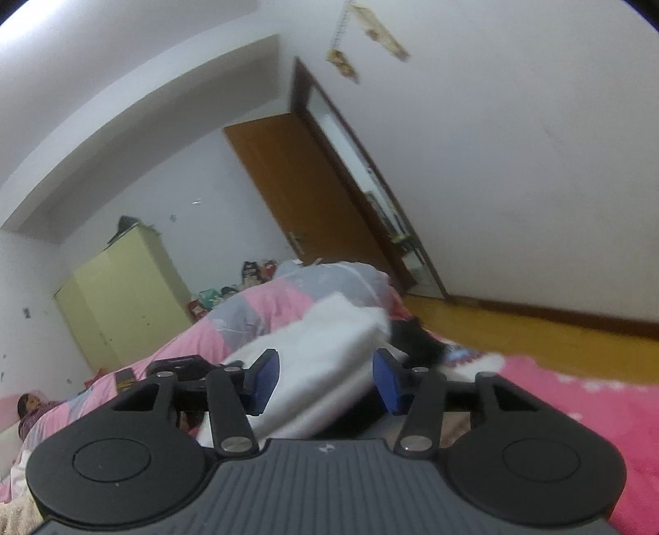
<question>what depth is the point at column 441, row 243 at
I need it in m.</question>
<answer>1.68</answer>
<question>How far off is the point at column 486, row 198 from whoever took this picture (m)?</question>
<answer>1.12</answer>
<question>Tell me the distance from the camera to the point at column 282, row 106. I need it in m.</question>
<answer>2.53</answer>
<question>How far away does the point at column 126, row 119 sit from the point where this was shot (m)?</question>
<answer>1.66</answer>
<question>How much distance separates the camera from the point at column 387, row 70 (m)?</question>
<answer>1.14</answer>
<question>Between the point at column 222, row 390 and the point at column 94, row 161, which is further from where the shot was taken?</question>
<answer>point at column 94, row 161</answer>
